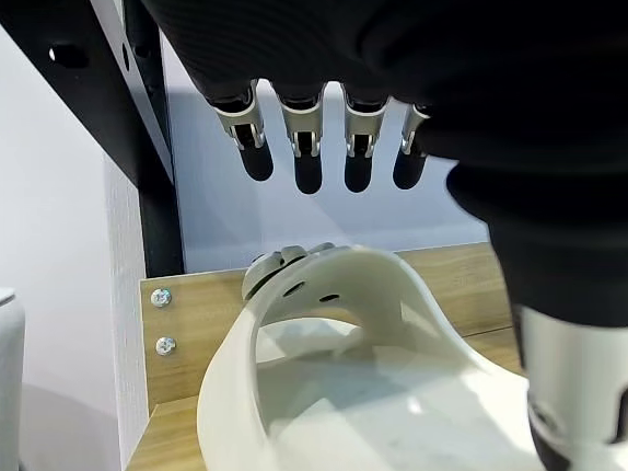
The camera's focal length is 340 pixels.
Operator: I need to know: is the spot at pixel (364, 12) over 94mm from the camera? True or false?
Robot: False
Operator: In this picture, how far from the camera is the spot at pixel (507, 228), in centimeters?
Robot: I'd estimate 5.9cm.
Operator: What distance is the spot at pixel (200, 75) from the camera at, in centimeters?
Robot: Approximately 8.8cm.
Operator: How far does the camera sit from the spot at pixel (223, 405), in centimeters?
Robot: I'd estimate 11.5cm.
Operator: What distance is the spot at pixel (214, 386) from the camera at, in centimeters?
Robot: Looks like 12.4cm.
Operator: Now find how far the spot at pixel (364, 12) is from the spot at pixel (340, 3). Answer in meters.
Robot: Straight line: 0.005m.
